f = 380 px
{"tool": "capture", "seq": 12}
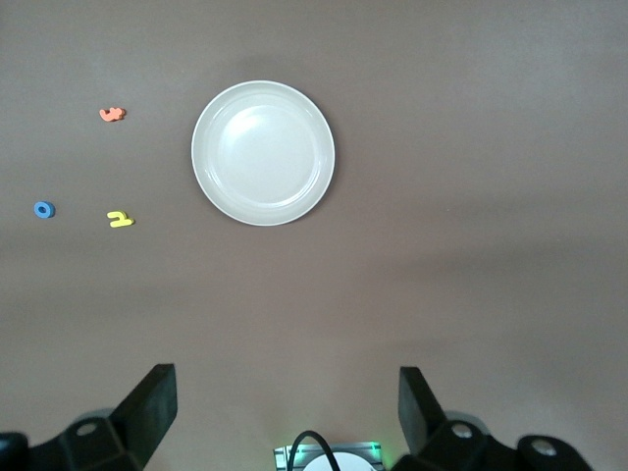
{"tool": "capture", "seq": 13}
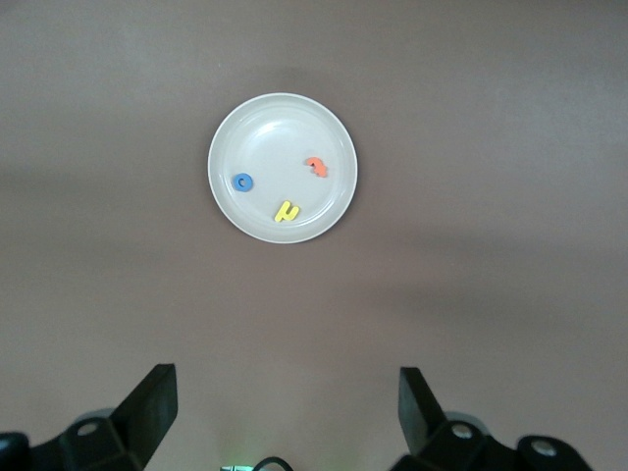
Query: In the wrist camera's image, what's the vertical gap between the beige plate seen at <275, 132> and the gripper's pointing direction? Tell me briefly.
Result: A correction of 159 millimeters up.
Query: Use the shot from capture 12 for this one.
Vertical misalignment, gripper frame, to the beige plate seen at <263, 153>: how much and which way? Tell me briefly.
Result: Approximately 134 millimeters up.
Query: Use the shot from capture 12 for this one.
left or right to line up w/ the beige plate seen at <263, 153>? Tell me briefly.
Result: Easy: left.
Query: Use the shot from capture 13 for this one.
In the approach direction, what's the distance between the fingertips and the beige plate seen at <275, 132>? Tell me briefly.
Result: About 370 millimeters.
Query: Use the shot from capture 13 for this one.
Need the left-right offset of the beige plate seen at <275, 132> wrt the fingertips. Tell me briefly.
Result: Roughly 41 millimeters left.
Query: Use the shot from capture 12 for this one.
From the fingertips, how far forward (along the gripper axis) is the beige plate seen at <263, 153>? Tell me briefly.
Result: 402 millimeters along the approach axis.
